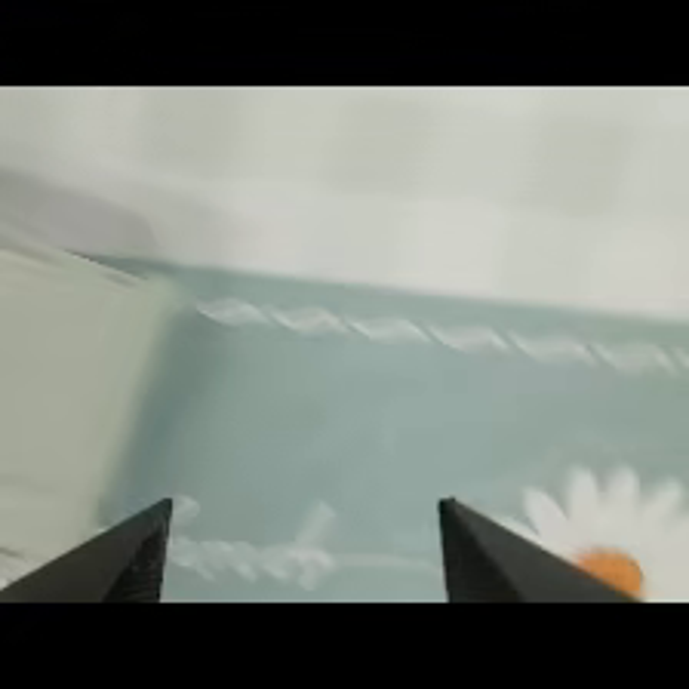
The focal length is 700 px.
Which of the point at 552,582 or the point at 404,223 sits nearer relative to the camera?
the point at 552,582

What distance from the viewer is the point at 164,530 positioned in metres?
0.184

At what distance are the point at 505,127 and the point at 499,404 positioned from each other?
0.119 m

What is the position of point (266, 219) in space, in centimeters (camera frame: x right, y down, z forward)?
(-1.4, -7.1, 30.8)

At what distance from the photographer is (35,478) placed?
0.347 metres

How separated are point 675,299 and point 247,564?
229mm

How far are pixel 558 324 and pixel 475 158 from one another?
8.0cm

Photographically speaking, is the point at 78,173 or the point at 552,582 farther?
the point at 78,173

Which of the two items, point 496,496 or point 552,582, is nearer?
point 552,582

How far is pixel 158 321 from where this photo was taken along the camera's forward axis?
32.4 centimetres

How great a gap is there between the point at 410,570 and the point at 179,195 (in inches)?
8.16

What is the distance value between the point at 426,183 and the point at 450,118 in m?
0.027

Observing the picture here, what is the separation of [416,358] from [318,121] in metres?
0.111

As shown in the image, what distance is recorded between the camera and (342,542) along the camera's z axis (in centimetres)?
34.3

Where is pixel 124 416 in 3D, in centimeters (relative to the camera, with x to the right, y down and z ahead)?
(-8.3, 1.6, 33.7)

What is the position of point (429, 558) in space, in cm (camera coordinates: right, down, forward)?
(6.3, 8.5, 34.2)

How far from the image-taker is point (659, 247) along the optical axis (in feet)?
0.970

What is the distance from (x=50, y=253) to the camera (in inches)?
12.57

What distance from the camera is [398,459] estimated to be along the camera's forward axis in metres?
0.331

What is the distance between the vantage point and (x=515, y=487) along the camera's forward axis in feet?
1.081

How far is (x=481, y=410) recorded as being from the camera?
322 mm
